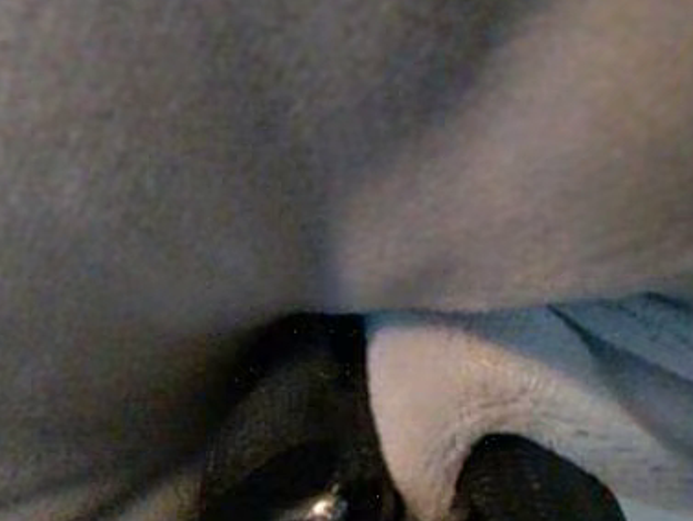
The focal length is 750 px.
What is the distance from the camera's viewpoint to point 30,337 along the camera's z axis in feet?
0.199

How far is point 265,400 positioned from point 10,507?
3.1 centimetres

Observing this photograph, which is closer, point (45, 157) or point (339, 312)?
point (45, 157)

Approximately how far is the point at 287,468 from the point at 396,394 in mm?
12

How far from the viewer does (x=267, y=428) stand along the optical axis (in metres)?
0.066

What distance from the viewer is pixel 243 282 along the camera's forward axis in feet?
0.213

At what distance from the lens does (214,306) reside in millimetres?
67

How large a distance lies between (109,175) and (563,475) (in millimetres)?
46

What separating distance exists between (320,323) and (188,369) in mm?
14

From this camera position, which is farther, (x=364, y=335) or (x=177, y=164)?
(x=364, y=335)

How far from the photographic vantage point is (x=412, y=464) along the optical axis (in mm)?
67

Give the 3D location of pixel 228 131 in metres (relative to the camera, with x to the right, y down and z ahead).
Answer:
(-0.008, -0.009, 0.052)

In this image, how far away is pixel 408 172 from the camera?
56 mm

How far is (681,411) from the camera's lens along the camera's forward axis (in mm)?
70

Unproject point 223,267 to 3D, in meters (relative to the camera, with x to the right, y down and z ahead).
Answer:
(-0.010, 0.001, 0.062)

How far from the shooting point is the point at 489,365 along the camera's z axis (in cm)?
6.8

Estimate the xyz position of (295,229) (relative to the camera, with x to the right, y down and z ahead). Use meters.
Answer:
(-0.004, -0.003, 0.060)

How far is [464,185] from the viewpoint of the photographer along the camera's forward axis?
5.7cm

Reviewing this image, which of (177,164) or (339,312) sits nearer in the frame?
(177,164)

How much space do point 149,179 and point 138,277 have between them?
10mm
